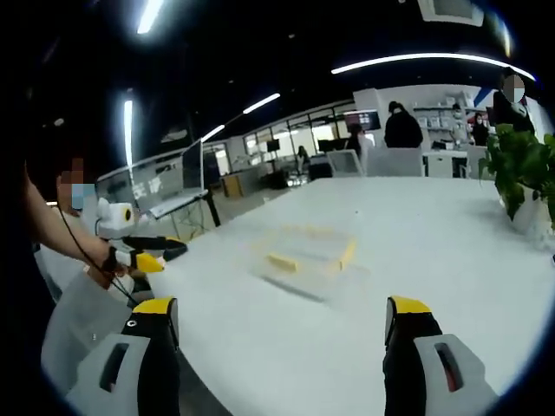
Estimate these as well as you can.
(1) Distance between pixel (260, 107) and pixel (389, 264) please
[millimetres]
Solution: roughly 6230 millimeters
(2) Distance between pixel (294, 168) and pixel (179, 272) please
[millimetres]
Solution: roughly 5332 millimeters
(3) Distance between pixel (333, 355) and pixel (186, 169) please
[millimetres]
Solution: roughly 1024 millimeters
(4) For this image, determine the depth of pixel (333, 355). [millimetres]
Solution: roughly 172 millimeters
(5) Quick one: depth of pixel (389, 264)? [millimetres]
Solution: roughly 303 millimeters
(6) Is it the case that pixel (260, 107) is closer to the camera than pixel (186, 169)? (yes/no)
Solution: no
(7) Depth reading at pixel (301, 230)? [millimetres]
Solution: roughly 554 millimeters
